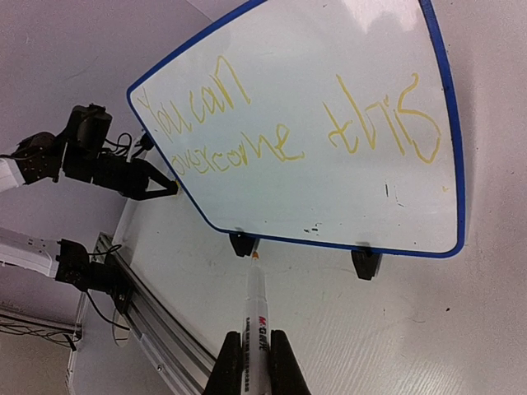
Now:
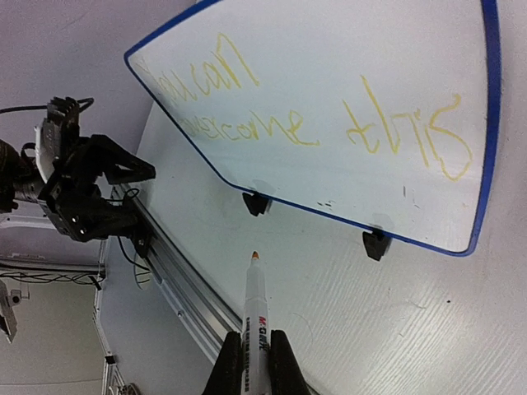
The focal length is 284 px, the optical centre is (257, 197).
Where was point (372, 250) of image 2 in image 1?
[362, 269]
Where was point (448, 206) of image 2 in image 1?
[430, 196]
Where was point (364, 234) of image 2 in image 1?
[353, 252]
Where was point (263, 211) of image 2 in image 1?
[249, 253]
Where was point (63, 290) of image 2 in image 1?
[36, 349]
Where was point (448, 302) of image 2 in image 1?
[447, 310]
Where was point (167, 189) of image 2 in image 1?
[152, 245]
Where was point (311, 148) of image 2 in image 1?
[297, 163]
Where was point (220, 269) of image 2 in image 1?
[204, 318]
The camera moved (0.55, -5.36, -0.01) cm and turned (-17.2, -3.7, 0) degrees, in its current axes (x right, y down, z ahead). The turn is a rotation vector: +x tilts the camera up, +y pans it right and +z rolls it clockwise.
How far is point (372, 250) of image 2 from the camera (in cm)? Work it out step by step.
In image 1: (362, 269)
Lens distortion: too large to triangulate
Depth: about 22.8 cm
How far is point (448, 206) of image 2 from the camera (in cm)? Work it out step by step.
In image 1: (430, 196)
Lens distortion: too large to triangulate
Depth: about 14.7 cm
